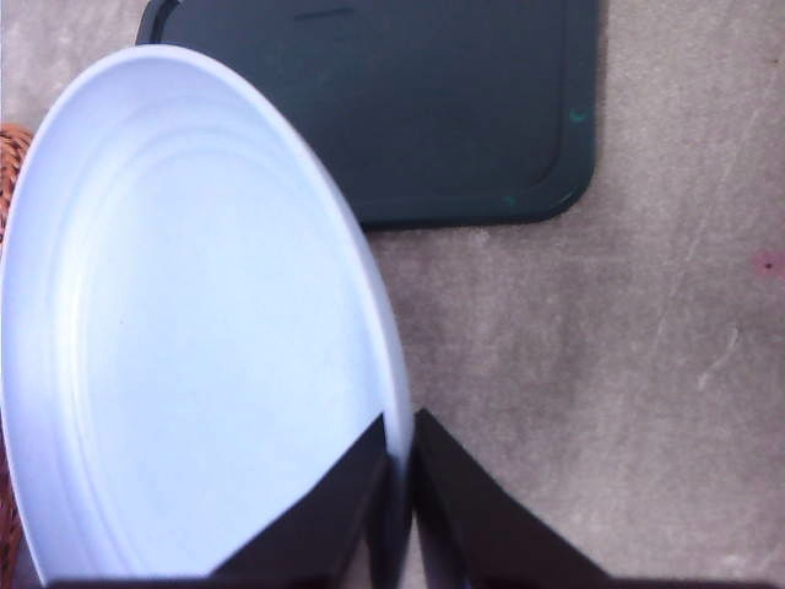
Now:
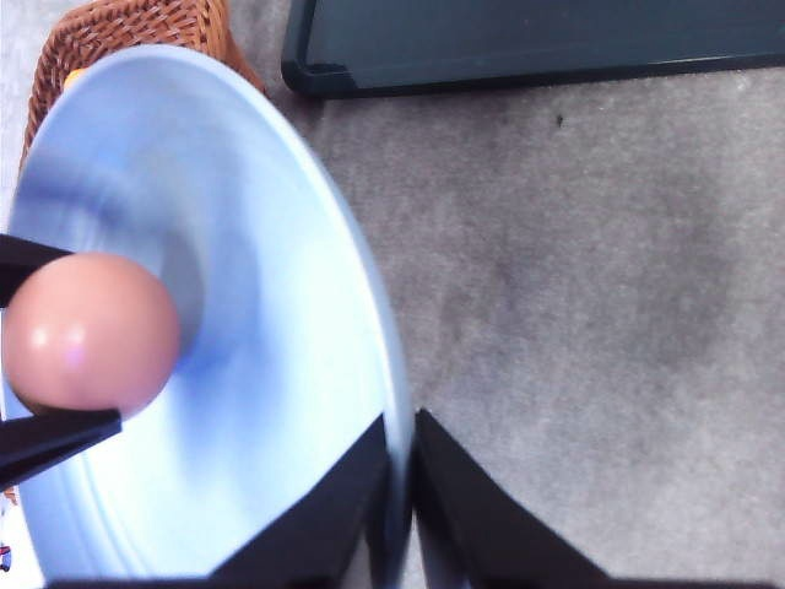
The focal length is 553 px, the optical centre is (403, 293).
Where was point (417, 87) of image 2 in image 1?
hidden
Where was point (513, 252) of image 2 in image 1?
hidden
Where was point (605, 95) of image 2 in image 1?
[388, 242]
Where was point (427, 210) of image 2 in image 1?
hidden
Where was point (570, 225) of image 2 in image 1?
hidden
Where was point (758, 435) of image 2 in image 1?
hidden
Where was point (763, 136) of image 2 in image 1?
[502, 277]
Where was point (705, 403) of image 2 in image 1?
hidden
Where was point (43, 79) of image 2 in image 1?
out of view
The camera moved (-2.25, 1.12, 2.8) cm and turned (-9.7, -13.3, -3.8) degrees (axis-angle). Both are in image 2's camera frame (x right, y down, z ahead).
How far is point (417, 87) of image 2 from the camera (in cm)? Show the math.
Match in image 1: hidden, so can't triangulate
Depth by eye ≈ 25.5 cm
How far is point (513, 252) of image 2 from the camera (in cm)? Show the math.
Match in image 1: hidden, so can't triangulate
Depth by eye ≈ 22.2 cm
